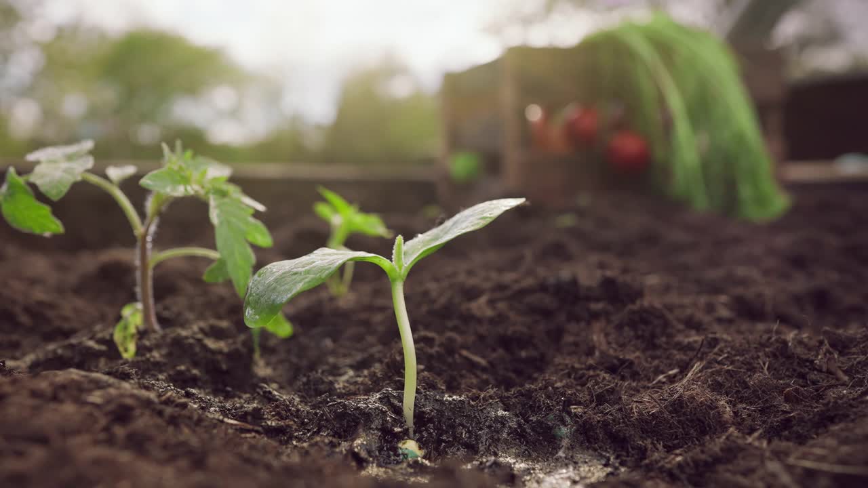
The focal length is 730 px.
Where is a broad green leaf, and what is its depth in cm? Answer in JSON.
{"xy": [296, 280], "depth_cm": 21.3}
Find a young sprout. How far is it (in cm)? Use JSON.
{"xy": [397, 268], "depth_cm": 22.8}
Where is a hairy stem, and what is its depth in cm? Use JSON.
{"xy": [407, 354], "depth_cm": 22.8}
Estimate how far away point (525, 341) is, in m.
0.302
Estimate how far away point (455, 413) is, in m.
0.243
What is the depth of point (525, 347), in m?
0.300
